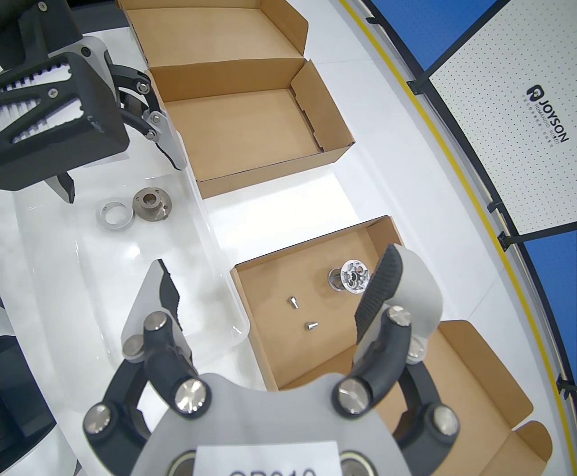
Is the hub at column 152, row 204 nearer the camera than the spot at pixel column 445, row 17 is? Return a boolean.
true
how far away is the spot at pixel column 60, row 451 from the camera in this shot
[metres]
about 0.239 m
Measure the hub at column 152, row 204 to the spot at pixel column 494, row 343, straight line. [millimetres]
about 2123 mm
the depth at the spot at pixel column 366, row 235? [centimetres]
about 46.1 cm
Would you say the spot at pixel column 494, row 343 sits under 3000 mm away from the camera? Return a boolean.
true
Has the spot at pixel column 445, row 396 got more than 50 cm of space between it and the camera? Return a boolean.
false
